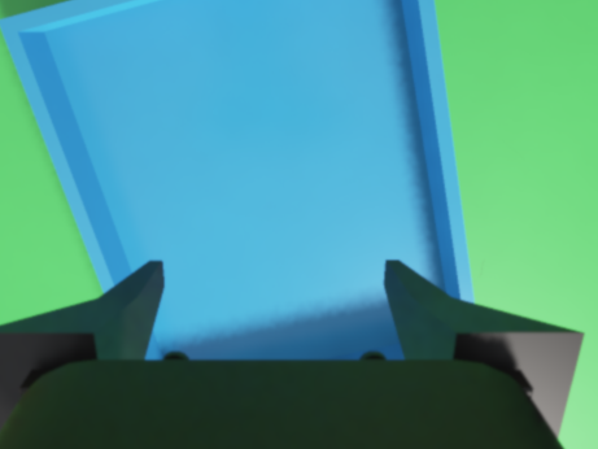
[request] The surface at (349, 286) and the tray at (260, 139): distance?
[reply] 9.4 cm
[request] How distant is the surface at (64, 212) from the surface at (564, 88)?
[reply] 25.8 cm
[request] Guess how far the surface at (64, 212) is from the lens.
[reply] 26.4 cm
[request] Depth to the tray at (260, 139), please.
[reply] 25.4 cm
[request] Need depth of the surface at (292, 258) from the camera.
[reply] 27.8 cm
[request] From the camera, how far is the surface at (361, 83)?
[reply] 24.7 cm
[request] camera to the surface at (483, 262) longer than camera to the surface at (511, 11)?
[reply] yes
